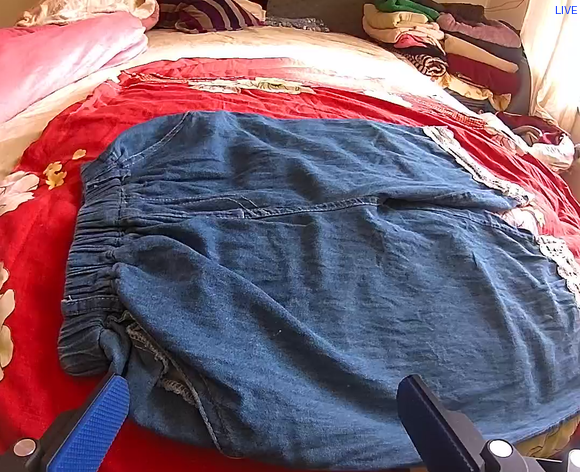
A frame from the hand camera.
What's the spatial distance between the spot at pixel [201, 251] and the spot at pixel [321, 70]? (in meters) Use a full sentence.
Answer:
A string stretched from the spot at pixel [201, 251] to the spot at pixel [321, 70] would measure 0.649 meters.
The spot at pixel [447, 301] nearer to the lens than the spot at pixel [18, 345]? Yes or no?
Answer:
no
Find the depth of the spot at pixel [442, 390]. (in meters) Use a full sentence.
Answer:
The depth at the spot at pixel [442, 390] is 0.172 meters.
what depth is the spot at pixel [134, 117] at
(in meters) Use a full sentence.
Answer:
Relative to the camera, the spot at pixel [134, 117] sits at a depth of 0.349 meters.
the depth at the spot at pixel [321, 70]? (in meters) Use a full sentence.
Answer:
The spot at pixel [321, 70] is at a depth of 0.696 meters.
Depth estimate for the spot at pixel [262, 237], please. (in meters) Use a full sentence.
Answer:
The spot at pixel [262, 237] appears at a camera distance of 0.221 meters.
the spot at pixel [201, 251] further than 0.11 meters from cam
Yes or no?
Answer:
yes
